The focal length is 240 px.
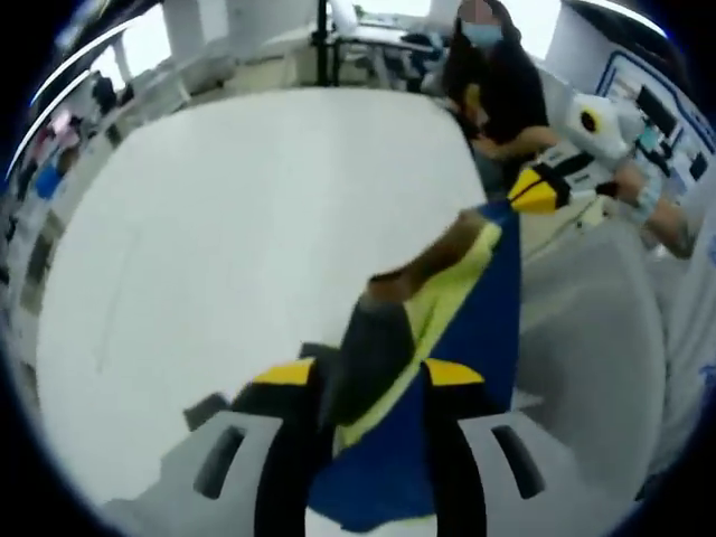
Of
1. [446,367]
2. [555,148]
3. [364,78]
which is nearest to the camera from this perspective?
[446,367]

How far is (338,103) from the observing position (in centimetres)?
43.5

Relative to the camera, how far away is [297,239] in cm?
26.8

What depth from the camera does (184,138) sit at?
1.285 feet

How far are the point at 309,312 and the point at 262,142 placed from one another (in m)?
0.324

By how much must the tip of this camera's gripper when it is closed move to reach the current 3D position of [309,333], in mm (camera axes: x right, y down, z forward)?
(-53, 18, 94)

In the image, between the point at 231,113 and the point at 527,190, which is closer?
the point at 527,190

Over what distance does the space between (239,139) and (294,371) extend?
0.454m

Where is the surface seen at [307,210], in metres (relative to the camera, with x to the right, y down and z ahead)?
(-0.075, -0.065, 0.288)

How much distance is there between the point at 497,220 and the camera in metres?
0.190

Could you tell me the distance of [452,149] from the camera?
1.217 feet

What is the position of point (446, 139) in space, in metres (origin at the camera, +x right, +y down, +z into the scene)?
(0.149, -0.231, 0.386)

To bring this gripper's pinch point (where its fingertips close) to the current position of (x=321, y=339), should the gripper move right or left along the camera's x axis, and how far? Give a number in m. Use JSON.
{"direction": "left", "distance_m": 0.041}

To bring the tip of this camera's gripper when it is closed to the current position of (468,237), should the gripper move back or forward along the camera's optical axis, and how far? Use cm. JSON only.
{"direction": "forward", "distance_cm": 6.1}

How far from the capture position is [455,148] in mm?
374

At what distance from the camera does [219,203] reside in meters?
0.292

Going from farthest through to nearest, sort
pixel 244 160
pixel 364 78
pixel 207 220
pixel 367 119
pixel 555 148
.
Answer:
pixel 364 78, pixel 367 119, pixel 244 160, pixel 207 220, pixel 555 148

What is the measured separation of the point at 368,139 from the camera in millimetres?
367

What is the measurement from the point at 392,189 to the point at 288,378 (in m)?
0.277

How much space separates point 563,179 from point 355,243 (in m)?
0.238

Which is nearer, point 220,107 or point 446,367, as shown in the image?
point 446,367

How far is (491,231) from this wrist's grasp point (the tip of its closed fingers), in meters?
0.145

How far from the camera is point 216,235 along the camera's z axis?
26.6 cm

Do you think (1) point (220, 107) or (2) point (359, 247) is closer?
(2) point (359, 247)

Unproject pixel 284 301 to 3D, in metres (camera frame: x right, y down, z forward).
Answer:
(-0.085, 0.040, 0.233)

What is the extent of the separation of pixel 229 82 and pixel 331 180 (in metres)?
3.881

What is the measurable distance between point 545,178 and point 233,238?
356 millimetres
